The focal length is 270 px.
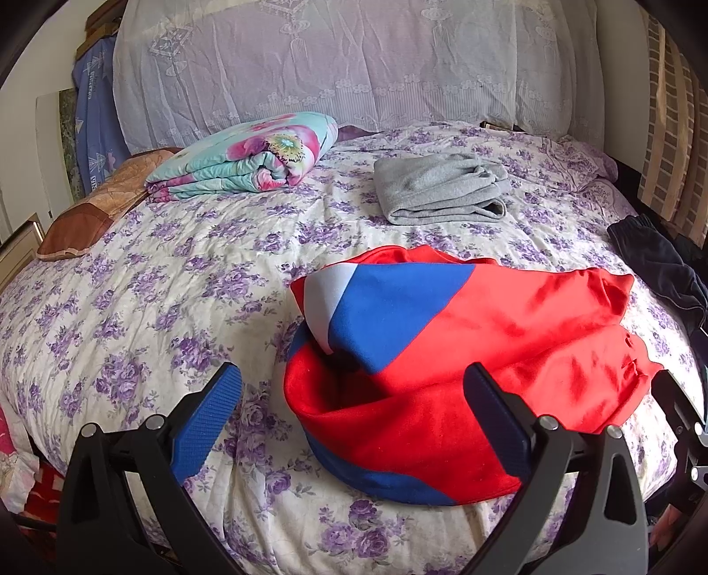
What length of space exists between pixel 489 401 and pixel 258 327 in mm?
202

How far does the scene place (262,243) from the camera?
34.2cm

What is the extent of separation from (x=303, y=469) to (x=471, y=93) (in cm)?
94.2

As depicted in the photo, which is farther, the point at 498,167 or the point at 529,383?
the point at 498,167

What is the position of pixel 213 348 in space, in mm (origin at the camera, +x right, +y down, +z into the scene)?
(-121, 52, 212)

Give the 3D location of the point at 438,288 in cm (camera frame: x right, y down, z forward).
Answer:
(5.9, -0.1, 17.9)

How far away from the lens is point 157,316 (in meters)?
0.247

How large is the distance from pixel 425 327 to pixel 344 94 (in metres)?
0.850

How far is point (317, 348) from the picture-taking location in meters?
0.161

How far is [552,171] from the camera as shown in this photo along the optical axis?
603mm

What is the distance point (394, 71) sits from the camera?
63.5 cm

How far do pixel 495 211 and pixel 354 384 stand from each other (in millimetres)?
397

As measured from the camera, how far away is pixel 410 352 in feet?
0.509

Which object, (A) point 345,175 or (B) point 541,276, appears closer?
(B) point 541,276

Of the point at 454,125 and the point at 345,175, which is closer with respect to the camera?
the point at 345,175

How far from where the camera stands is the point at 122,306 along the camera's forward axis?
256mm

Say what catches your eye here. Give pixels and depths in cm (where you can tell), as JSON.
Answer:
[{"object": "folded floral quilt", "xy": [248, 159], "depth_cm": 49.4}, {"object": "brown cushion", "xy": [91, 217]}, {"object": "bed", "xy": [146, 283], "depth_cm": 29.5}]

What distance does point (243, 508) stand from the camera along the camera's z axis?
122 millimetres
